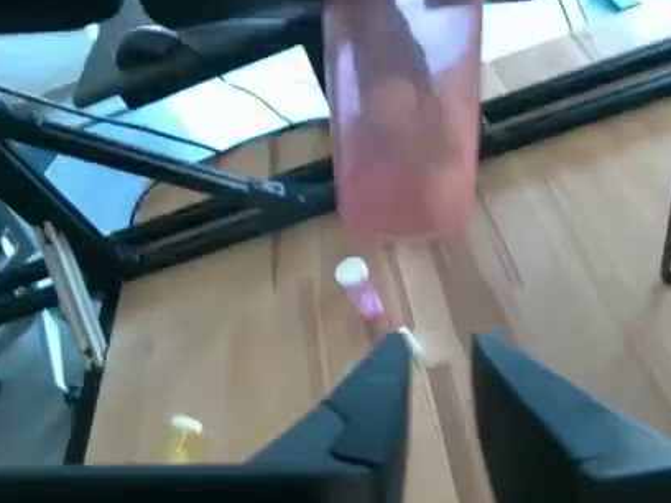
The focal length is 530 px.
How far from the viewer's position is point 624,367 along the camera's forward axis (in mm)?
368

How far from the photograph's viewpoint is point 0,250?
4.807 feet

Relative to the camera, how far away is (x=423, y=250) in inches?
20.09

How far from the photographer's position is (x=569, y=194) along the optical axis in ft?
1.609

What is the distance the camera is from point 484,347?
0.320 ft

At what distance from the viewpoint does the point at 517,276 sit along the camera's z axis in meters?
0.452

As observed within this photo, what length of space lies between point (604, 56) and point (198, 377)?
56.4 cm

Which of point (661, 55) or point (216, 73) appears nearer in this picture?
point (661, 55)

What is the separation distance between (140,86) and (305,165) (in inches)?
15.32

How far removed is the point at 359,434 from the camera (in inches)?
2.53

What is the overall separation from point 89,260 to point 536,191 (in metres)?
0.478

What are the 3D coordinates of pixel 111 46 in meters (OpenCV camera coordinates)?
(-0.369, -0.340, 0.937)

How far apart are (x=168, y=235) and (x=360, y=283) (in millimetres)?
302

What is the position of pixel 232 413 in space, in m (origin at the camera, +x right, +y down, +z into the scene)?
(-0.087, 0.139, 0.468)

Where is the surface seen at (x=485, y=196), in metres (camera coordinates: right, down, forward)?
(0.153, -0.056, 0.527)

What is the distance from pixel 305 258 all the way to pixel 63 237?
9.78 inches

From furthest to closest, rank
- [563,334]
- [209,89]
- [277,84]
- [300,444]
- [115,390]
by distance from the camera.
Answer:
1. [209,89]
2. [277,84]
3. [115,390]
4. [563,334]
5. [300,444]

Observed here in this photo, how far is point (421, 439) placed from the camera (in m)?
0.391

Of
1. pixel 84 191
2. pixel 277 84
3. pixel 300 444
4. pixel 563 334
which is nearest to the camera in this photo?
pixel 300 444

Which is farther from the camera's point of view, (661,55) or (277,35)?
(277,35)

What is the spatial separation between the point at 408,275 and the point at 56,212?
1.167 ft

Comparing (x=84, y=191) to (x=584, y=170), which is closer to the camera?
(x=584, y=170)

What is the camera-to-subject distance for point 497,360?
87mm
